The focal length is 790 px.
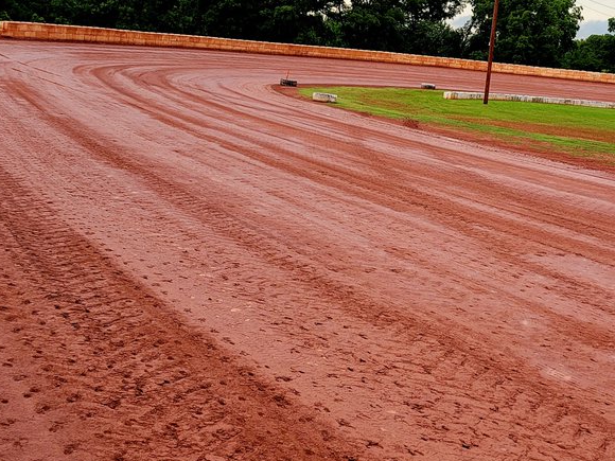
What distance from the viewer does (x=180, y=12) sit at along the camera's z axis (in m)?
74.0

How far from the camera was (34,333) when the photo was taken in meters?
5.76

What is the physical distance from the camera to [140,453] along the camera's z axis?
13.9 feet

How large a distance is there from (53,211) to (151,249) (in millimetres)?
1839

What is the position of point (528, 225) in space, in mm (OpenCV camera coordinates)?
(2953, -72, 10263)

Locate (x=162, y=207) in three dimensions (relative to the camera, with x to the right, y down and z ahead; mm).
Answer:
(-1699, -278, 9750)

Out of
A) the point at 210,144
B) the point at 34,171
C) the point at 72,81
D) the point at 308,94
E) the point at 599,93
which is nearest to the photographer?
the point at 34,171

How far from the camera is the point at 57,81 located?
25.5m

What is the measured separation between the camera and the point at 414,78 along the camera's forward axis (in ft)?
171

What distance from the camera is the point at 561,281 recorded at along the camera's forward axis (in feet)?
25.2

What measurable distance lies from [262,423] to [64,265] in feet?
11.2

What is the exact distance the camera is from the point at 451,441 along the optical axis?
437cm

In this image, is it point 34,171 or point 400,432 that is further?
point 34,171

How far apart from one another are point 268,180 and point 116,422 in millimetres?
7686

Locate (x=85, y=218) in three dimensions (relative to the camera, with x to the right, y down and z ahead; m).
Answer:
(-2.38, -0.13, 8.98)

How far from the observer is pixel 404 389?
5.03 m

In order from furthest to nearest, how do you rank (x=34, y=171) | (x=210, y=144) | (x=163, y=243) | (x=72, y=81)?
(x=72, y=81) → (x=210, y=144) → (x=34, y=171) → (x=163, y=243)

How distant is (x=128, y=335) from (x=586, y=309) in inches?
152

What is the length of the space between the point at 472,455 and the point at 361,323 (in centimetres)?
210

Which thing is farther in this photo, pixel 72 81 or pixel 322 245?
pixel 72 81

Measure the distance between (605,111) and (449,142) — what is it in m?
23.4

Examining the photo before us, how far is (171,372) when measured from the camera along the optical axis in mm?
5173
